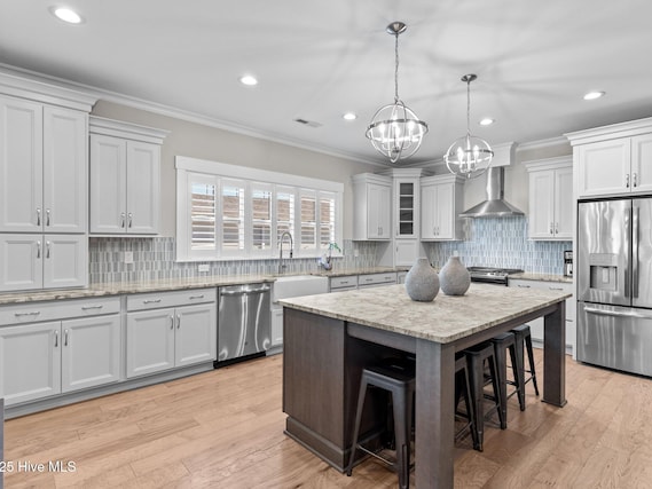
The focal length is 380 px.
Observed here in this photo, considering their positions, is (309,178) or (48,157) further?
(309,178)

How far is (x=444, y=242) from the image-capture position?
6.23 metres

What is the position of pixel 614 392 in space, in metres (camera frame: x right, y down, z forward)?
(2.55, 1.30, 3.28)

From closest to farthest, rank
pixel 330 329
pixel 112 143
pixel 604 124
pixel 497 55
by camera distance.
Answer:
pixel 330 329 < pixel 497 55 < pixel 112 143 < pixel 604 124

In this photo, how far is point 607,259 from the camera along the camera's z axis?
3.82m

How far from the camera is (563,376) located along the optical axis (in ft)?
9.86

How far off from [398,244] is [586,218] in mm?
2696

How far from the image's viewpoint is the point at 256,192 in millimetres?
4792

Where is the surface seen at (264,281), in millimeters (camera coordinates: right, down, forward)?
(-670, 400, 4180)

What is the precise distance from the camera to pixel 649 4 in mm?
2129

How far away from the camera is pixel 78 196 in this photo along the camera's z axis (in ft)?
10.6

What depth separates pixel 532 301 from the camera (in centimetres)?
256

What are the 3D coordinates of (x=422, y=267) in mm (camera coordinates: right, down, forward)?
(655, 156, 2572)

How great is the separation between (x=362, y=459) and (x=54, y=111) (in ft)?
11.3

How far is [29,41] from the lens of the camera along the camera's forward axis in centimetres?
273

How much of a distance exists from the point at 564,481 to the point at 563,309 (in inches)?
53.5

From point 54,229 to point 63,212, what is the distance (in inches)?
6.1

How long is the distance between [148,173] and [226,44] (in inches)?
62.2

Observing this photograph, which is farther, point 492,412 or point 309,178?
point 309,178

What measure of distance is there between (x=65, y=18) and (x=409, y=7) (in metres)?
2.13

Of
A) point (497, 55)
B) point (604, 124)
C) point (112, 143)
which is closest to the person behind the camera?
point (497, 55)

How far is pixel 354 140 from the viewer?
5.12 meters

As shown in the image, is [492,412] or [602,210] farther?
[602,210]
